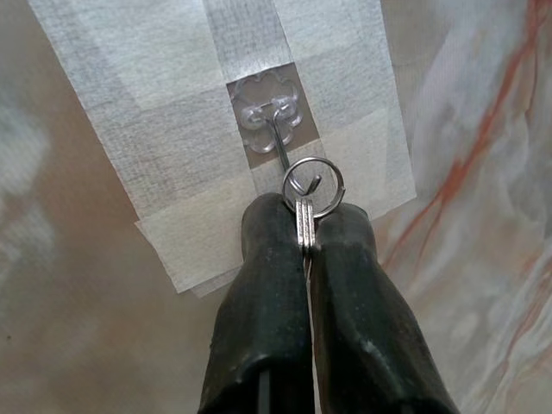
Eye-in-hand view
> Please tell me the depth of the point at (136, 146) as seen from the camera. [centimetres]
Roughly 10.1 cm from the viewpoint.
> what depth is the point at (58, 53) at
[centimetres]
Roughly 8.6 cm from the viewpoint.
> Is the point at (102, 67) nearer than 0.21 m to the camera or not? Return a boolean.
True
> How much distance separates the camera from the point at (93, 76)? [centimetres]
Around 9.1 cm.
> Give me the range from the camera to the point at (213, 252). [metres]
Approximately 0.124 m.
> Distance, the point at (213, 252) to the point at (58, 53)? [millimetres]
Around 73 mm.
